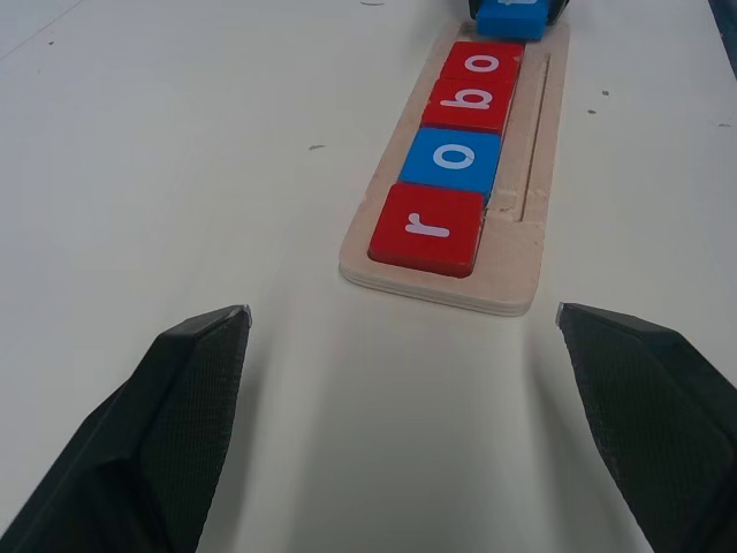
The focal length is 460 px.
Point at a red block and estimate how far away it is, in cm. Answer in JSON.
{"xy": [428, 227], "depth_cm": 13.7}
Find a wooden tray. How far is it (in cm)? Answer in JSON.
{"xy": [500, 287], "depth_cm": 12.8}
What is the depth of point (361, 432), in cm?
11.4
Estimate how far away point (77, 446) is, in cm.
6.1
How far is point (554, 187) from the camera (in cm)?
15.9
